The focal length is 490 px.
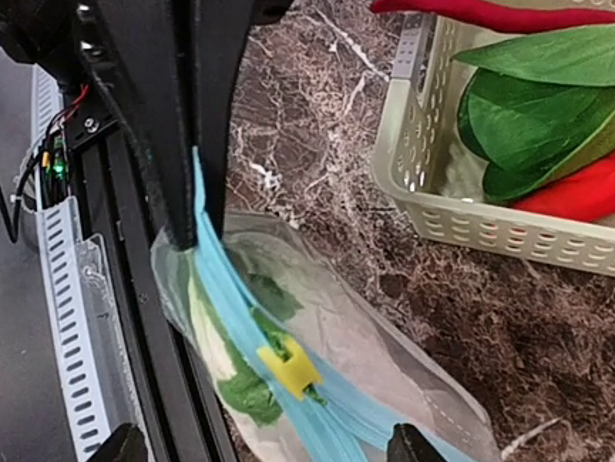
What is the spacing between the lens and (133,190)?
372mm

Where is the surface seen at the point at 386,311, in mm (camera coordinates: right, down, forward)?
(47, 47, 283)

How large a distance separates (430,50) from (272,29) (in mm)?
180

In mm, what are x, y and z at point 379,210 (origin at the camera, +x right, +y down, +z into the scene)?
(45, -13, 306)

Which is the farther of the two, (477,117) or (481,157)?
(481,157)

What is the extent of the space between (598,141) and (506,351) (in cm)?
12.3

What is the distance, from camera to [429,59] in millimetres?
258

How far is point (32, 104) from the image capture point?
0.47m

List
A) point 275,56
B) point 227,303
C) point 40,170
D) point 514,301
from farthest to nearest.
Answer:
point 40,170
point 275,56
point 514,301
point 227,303

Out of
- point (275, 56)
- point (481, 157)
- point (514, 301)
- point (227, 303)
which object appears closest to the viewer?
point (227, 303)

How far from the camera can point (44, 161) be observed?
41.9cm

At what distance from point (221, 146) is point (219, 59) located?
0.02 m

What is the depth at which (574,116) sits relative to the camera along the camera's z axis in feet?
0.76

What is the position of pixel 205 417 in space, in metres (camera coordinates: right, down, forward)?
(-0.064, 0.121, 0.296)

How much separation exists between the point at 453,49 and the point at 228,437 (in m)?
0.29

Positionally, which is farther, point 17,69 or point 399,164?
point 17,69

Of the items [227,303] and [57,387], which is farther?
[57,387]

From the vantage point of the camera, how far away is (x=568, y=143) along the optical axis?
0.774ft

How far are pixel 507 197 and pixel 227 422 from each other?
0.701ft

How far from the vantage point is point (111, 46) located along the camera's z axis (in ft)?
0.30

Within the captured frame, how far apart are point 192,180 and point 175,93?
0.02 meters

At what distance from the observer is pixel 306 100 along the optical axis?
1.158ft

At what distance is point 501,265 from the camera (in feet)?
0.89
